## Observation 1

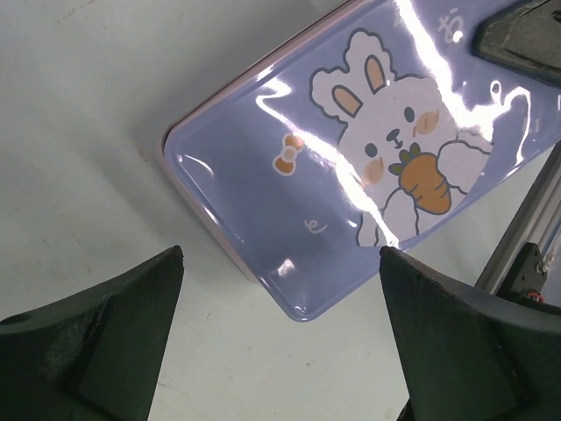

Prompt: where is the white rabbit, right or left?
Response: right

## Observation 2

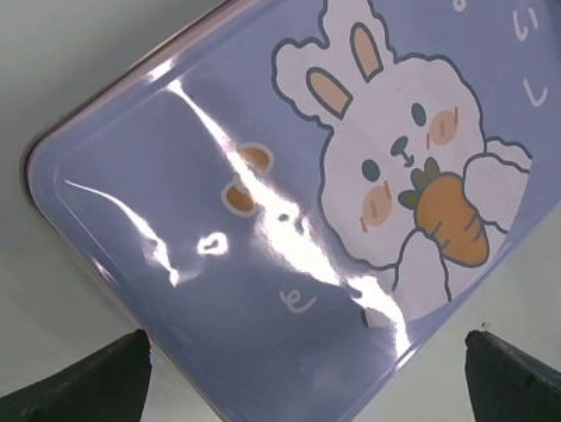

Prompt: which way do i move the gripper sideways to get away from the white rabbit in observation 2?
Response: left

